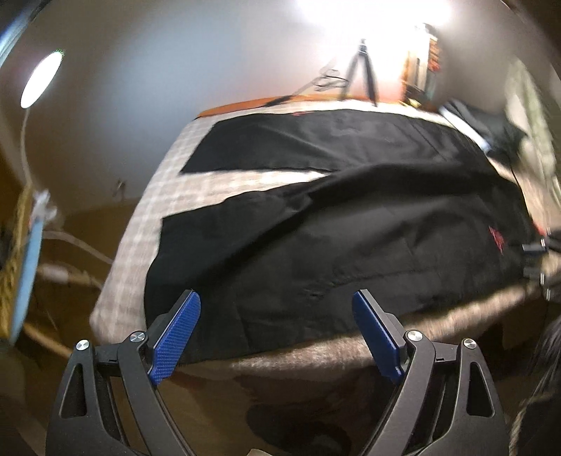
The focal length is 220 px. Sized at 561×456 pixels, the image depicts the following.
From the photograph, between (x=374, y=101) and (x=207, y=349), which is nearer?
(x=207, y=349)

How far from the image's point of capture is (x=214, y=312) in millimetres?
182

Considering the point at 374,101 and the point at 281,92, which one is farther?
the point at 281,92

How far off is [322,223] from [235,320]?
0.13m

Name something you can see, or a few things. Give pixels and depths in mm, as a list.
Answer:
- black cloth pants [315, 224]: 227 mm
- grey checked blanket [164, 182]: 335 mm

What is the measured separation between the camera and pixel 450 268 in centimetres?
17.1

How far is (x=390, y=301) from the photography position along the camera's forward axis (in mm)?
166

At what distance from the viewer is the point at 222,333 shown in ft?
0.56

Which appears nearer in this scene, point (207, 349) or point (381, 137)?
point (207, 349)

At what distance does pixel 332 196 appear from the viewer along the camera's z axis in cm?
23.8

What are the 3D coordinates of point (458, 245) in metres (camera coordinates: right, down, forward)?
(0.211, 0.015, 0.185)

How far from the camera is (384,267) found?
0.612ft

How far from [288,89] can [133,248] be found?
56.2cm

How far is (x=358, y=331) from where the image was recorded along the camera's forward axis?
159mm

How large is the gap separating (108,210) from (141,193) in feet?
0.90

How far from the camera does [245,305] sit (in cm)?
18.3

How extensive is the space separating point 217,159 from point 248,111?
0.23m

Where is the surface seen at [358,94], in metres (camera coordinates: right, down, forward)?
(0.229, -0.386, 0.486)
